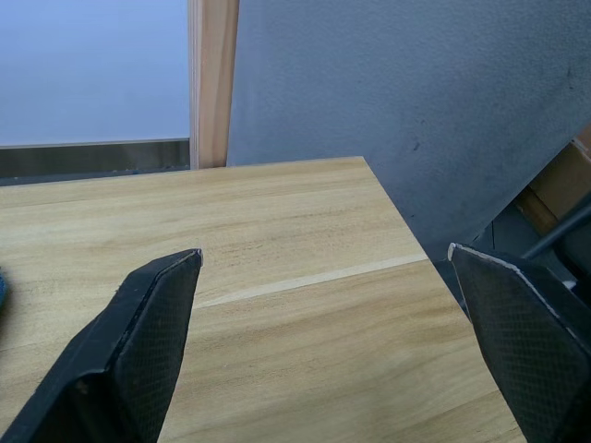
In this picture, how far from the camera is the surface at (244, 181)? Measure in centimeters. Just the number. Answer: 26.3
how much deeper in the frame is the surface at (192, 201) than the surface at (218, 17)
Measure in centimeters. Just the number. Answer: 4.3
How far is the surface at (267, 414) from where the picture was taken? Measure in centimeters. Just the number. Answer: 16.2
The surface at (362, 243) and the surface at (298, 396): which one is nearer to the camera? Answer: surface at (298, 396)
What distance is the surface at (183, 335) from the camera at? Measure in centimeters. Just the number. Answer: 9.0
